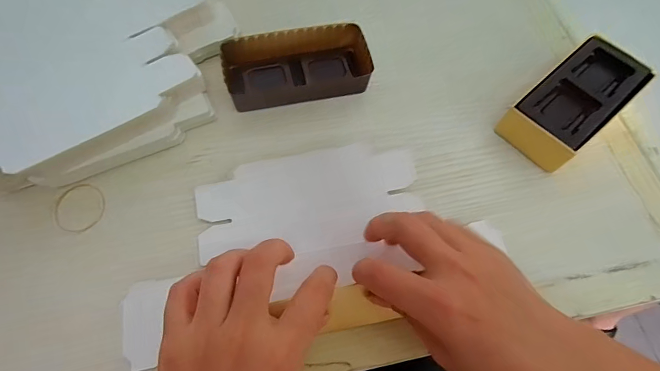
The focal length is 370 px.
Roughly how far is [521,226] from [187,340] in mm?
234

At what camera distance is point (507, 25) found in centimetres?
36.5

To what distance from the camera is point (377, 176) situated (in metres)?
0.273

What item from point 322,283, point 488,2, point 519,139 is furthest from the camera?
point 488,2

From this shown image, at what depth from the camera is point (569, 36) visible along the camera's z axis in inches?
13.92

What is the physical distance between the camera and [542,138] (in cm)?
27.5

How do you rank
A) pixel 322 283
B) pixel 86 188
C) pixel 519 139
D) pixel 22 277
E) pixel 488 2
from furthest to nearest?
pixel 488 2
pixel 519 139
pixel 86 188
pixel 22 277
pixel 322 283

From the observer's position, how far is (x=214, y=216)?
0.259 m

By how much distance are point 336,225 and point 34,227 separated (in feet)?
0.678

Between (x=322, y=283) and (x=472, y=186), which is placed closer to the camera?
(x=322, y=283)

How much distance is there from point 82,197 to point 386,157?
22.0cm

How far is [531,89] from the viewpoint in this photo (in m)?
0.287

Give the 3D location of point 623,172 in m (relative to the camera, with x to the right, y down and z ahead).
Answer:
(0.227, -0.010, 0.298)

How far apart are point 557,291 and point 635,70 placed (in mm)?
187

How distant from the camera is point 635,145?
0.309 m

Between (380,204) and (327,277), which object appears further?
(380,204)

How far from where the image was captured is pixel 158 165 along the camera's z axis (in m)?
0.274

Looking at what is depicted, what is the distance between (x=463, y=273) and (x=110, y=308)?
0.212m

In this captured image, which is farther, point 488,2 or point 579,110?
point 488,2

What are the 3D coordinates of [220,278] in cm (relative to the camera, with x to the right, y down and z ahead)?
(-5.4, 4.6, 18.2)

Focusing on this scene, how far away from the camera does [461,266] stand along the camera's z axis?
0.631ft

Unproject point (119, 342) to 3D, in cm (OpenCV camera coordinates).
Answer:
(-13.0, 9.7, 22.6)

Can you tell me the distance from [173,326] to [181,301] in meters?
0.012
